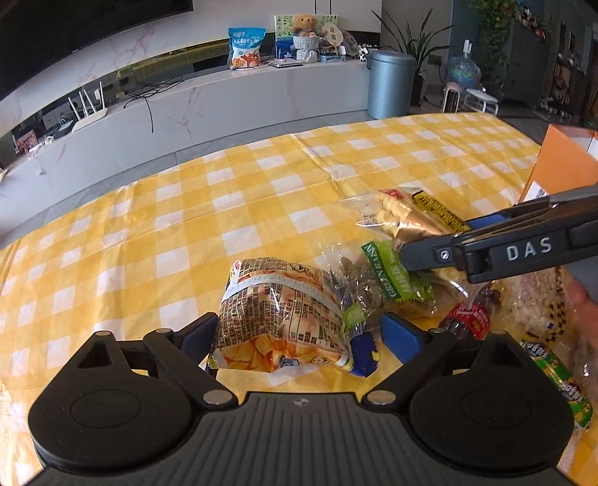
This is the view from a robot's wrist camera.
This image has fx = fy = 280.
Which object has the greater depth, the spot at (221, 194) or the spot at (201, 293)? Reply in plain English.
Answer:
The spot at (221, 194) is further away.
Give me the range from the camera to the spot at (242, 245). Reply in plain English.
Answer:
The camera is 22.6cm from the spot at (242, 245).
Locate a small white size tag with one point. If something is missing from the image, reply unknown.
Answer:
unknown
Tell me the distance from the viewpoint to the chip bag at (283, 318). Reply in plain English. If something is missing from the image, reply unknown.
Answer:
Maybe 13.2cm.
